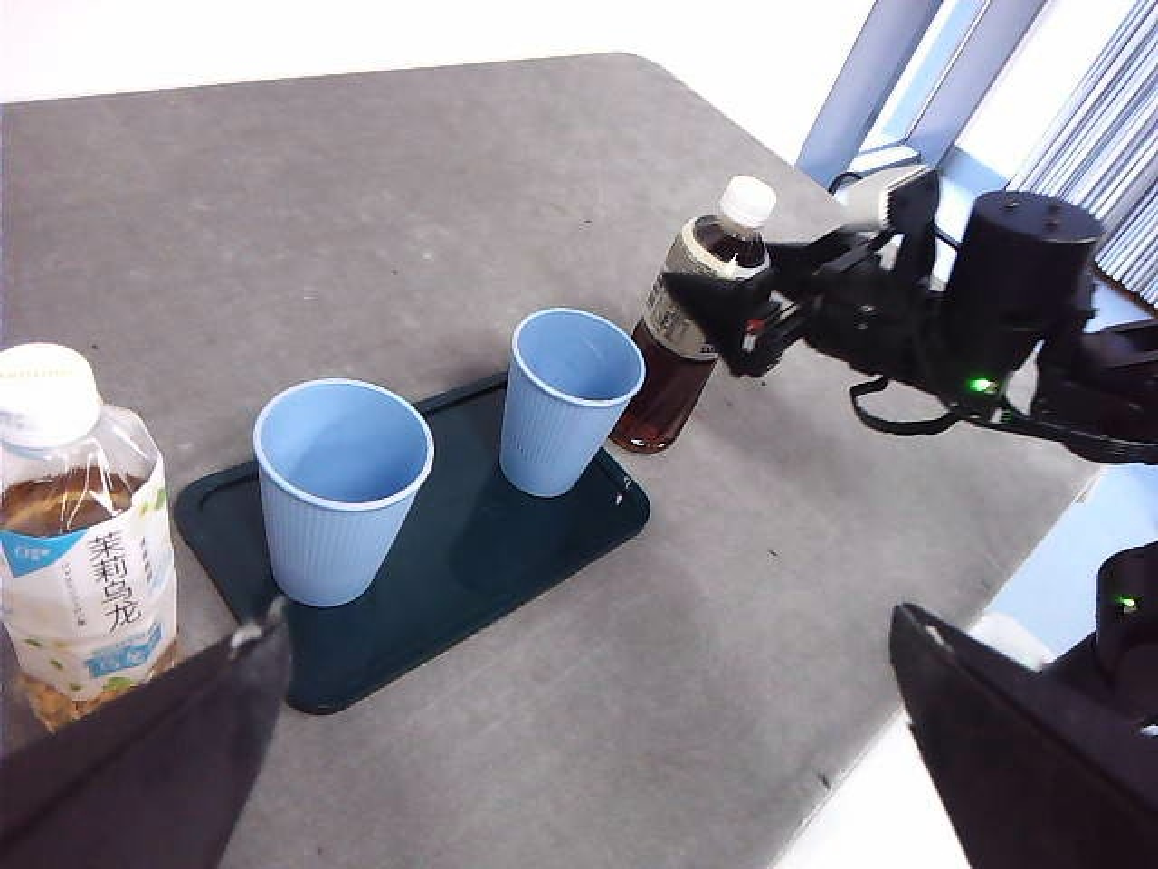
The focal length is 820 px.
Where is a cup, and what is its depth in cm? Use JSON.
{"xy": [344, 451], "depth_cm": 44.6}
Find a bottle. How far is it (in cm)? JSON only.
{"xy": [717, 245], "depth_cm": 51.4}
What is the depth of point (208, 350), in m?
0.560
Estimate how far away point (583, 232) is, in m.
0.803
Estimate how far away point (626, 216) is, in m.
0.850
